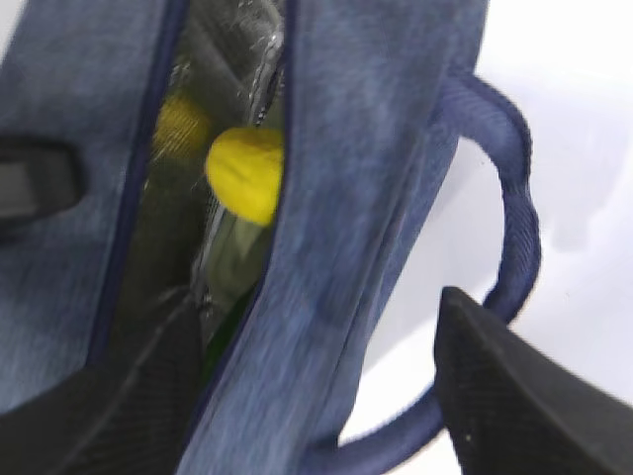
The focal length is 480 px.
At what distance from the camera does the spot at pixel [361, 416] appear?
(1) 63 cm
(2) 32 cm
2

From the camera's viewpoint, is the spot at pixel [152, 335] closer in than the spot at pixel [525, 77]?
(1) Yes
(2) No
1

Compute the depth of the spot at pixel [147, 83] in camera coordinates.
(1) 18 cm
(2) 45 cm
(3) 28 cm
1

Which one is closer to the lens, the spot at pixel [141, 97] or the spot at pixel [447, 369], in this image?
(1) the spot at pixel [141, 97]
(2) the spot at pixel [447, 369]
2

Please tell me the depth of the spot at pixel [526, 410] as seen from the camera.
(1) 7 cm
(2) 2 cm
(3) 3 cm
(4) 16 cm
1

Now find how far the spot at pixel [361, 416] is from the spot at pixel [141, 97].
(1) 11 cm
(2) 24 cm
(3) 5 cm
2

